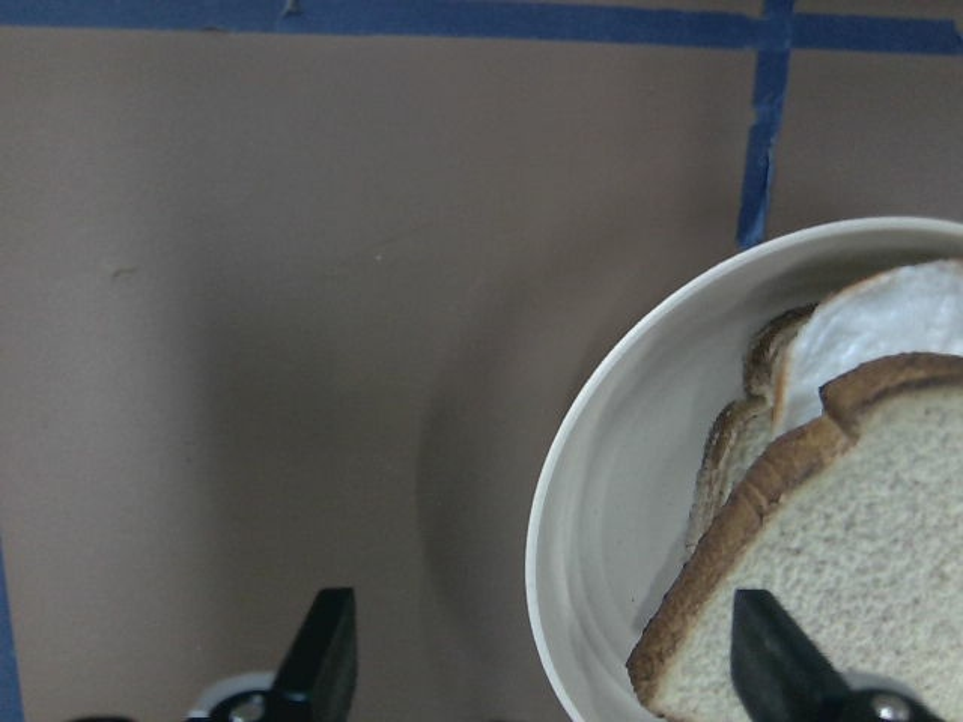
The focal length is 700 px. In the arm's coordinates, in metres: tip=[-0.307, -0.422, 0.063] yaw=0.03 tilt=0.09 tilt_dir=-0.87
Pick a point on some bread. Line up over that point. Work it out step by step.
Bread: at (840, 522)
Going straight down, the gripper lands at: (511, 497)
Offset right in the image ~ 0.086 m
Offset up in the image ~ 0.006 m (measured in the arm's xy plane; from this camera angle, the point appears below the landing spot)
Image right, in the arm's axes = (cos(yaw), sin(yaw)) = (cos(0.03), sin(0.03)) = (1.000, 0.030)
Image up, in the arm's axes = (-sin(yaw), cos(yaw)) = (-0.030, 1.000)
Move = offset right * image right + offset up * image up = 0.086 * (1.000, 0.030) + 0.006 * (-0.030, 1.000) = (0.086, 0.009) m
New position = tip + move = (-0.307, -0.422) + (0.086, 0.009) = (-0.221, -0.413) m
Length of the move = sqrt(0.086**2 + 0.009**2) = 0.086 m
Already lined up (within 0.02 m)? 0.086 >= 0.02, so no
